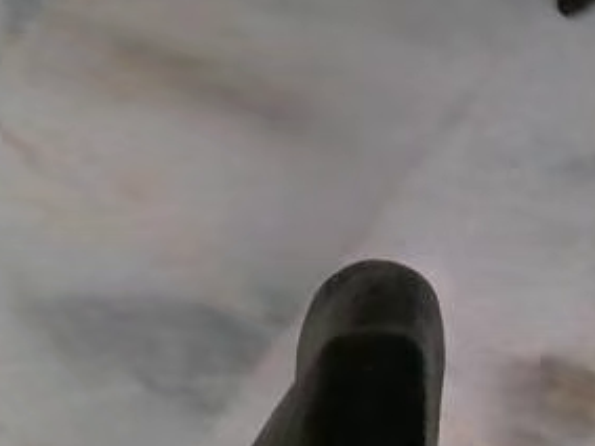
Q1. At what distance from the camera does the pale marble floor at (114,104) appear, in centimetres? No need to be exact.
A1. 70 centimetres.

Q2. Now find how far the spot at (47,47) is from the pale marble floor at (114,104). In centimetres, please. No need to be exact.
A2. 7 centimetres.

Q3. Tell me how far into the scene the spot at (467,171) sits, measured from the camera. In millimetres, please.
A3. 667 millimetres.

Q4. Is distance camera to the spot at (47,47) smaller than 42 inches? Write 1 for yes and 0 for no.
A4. 1

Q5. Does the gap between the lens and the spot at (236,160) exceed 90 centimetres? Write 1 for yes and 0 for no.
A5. 0

